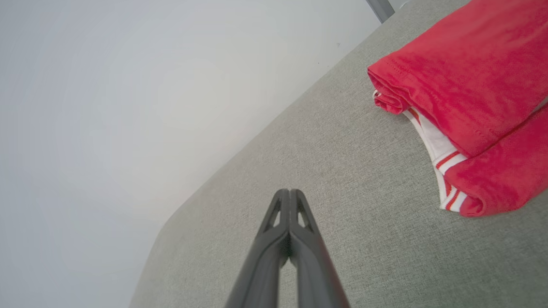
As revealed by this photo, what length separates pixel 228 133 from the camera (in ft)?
2.101

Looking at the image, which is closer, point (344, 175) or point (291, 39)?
point (344, 175)

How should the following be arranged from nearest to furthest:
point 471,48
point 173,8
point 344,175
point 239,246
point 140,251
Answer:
point 471,48 < point 344,175 < point 239,246 < point 173,8 < point 140,251

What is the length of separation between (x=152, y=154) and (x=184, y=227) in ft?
0.753

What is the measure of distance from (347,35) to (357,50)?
0.232 metres

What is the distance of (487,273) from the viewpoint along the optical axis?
126mm

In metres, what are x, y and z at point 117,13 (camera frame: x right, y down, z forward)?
(-0.341, -0.309, 0.524)

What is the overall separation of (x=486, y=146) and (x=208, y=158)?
60.1 centimetres

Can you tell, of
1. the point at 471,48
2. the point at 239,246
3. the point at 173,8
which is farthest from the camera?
the point at 173,8

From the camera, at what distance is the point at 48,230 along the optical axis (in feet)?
2.181

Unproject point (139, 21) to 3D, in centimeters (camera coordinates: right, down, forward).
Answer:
(-30.1, -29.6, 53.6)

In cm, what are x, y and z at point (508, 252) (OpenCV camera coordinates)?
(13.3, 5.6, 12.3)

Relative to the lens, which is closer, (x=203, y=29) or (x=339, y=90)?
(x=339, y=90)

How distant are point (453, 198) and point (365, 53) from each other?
0.863ft

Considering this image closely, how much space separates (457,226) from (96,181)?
0.779 m

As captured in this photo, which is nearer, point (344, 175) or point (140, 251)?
point (344, 175)

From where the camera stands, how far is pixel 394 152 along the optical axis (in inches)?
8.25

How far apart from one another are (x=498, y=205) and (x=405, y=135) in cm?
9.6

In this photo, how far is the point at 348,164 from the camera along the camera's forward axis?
0.794ft

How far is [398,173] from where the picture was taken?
197 mm

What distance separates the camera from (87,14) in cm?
50.6

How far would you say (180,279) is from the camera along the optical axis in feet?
1.288

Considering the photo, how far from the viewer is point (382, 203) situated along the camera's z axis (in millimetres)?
195
